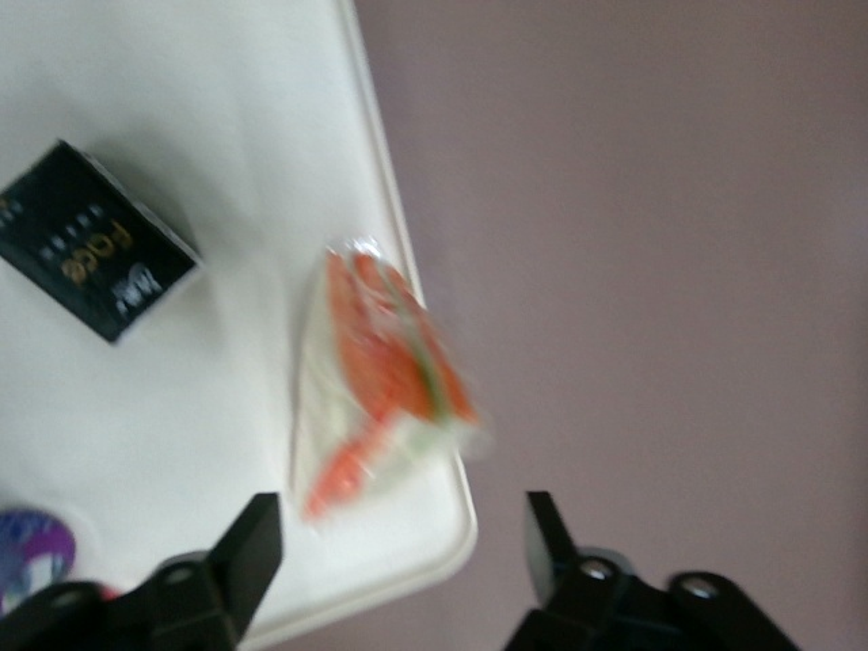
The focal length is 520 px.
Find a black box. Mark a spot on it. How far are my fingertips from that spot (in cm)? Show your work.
Where the fingertips would meet: pixel (407, 505), depth ≈ 15.5 cm
Black box: pixel (91, 258), depth ≈ 22.3 cm
Ahead = object depth - fingertip depth = 22.3 - 15.5 = 6.8 cm
Right of the fingertips ≈ -14.0 cm
Down from the fingertips ≈ -8.3 cm
Distance = √(ahead² + right² + down²) = √(6.8² + (-14.0)² + (-8.3)²) = 17.6 cm
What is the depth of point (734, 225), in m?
0.335
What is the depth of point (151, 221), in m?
0.232
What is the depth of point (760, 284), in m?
0.350
